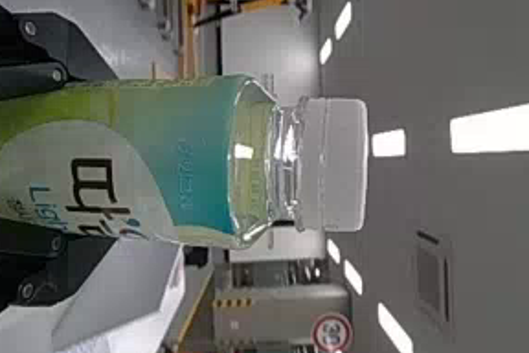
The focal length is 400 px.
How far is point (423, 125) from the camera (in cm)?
410.4
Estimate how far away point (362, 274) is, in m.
6.775
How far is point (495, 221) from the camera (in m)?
2.840
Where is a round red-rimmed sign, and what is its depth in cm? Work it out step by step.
Pixel: (333, 331)
Endpoints: (313, 334), (351, 334)
Size in pixels = 351 - 313 = 38 px
Real size ≈ 44.3 cm
Depth = focal length · real size / size in pixels = 400 · 44.3 / 38 = 466.3 cm
